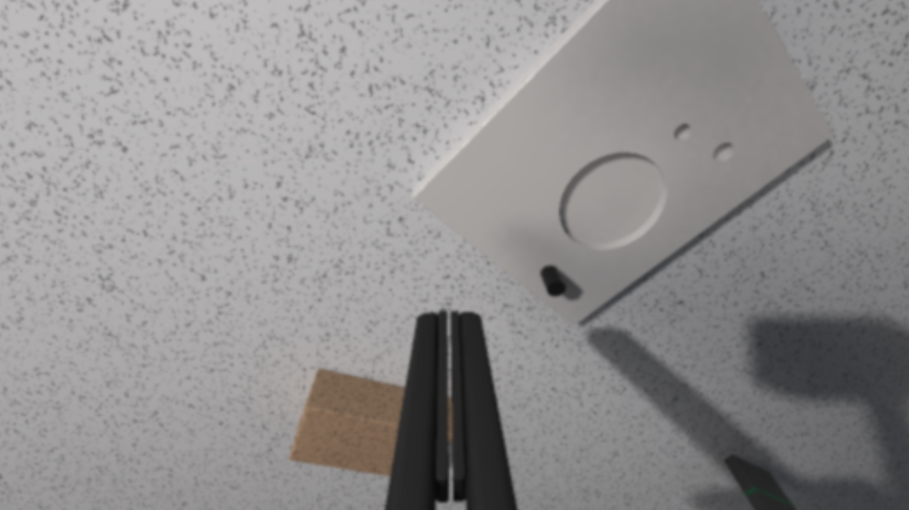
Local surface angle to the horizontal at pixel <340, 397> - 90°
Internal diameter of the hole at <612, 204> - 4 centimeters
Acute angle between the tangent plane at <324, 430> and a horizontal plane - 0°
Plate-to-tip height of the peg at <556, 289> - 1 centimeter
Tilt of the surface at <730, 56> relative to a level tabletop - 0°
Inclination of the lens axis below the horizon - 57°
